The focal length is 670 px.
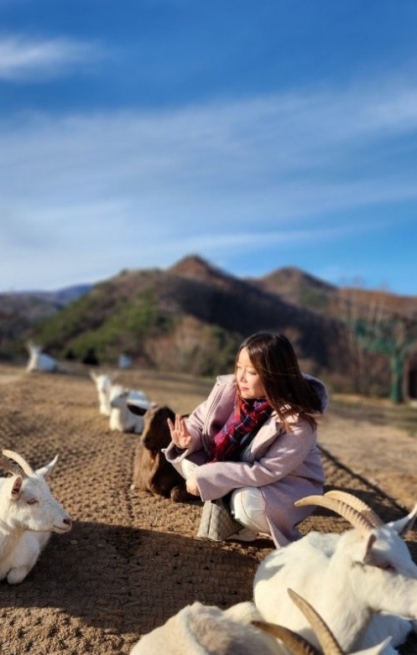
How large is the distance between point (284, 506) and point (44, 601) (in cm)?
152

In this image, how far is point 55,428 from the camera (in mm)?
8197

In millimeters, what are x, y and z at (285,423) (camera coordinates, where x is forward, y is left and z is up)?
(4108, -474, -589)

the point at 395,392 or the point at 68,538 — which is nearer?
the point at 68,538

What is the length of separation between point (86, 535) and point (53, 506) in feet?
2.76

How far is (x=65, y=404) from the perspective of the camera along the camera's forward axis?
10202mm

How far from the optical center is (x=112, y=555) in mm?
4363

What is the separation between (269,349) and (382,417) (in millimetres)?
11657

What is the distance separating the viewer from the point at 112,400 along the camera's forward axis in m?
8.57

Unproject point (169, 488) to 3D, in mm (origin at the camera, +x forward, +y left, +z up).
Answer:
(5602, 321, -1348)

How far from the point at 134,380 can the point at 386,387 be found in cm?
1059

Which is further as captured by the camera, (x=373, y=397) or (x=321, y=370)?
(x=321, y=370)

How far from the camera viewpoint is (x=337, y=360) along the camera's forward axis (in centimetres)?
2733

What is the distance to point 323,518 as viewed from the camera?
5.47 m

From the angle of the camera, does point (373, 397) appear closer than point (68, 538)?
No

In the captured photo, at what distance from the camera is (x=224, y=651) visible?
276 centimetres

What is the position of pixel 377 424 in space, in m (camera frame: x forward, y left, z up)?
(13.30, -3.38, -1.95)

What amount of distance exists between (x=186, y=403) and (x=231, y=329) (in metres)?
26.3

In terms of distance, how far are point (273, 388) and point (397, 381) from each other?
1640cm

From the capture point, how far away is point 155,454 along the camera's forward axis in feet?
18.3

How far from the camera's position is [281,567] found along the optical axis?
348cm

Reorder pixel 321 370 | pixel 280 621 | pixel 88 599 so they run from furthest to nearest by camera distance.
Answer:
pixel 321 370 → pixel 88 599 → pixel 280 621

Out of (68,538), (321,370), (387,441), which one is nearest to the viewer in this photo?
(68,538)
